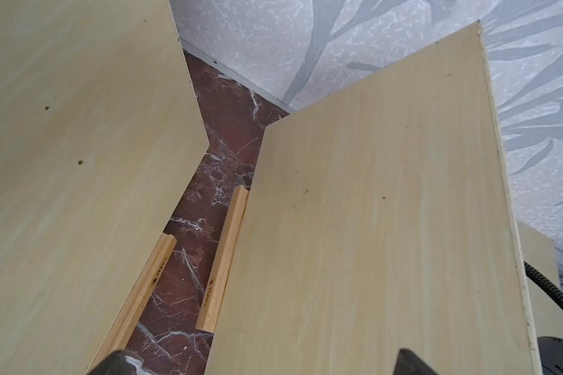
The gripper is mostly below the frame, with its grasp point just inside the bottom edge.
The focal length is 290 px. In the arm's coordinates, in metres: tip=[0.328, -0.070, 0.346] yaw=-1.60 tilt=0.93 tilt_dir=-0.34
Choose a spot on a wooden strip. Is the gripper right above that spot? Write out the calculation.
Wooden strip: at (215, 292)
Where the gripper would land: (163, 341)
Gap right in the image ≈ 0.050 m
Gap up in the image ≈ 0.053 m
Image right, in the arm's axes = (cos(yaw), sin(yaw)) = (cos(-1.60), sin(-1.60)) = (-0.029, -1.000)
Image up, in the arm's axes = (-sin(yaw), cos(yaw)) = (1.000, -0.029)
Move = gap right · image right + gap up · image up = 0.050 · (-0.029, -1.000) + 0.053 · (1.000, -0.029) = (0.052, -0.052) m
Goal = tip + move = (0.328, -0.070) + (0.052, -0.052) = (0.380, -0.122) m
Distance to move = √(0.052² + (-0.052)²) = 0.074 m
Lined up (within 0.02 m)? 0.074 ≥ 0.02, so no
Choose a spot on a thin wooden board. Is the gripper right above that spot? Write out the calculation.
Thin wooden board: at (376, 258)
Where the gripper would land: (163, 341)
Gap right in the image ≈ 0.140 m
Gap up in the image ≈ 0.062 m
Image right, in the arm's axes = (cos(yaw), sin(yaw)) = (cos(-1.60), sin(-1.60)) = (-0.029, -1.000)
Image up, in the arm's axes = (-sin(yaw), cos(yaw)) = (1.000, -0.029)
Move = gap right · image right + gap up · image up = 0.140 · (-0.029, -1.000) + 0.062 · (1.000, -0.029) = (0.058, -0.142) m
Goal = tip + move = (0.328, -0.070) + (0.058, -0.142) = (0.386, -0.212) m
Distance to move = √(0.058² + (-0.142)²) = 0.153 m
Lined up (within 0.02 m)? 0.153 ≥ 0.02, so no
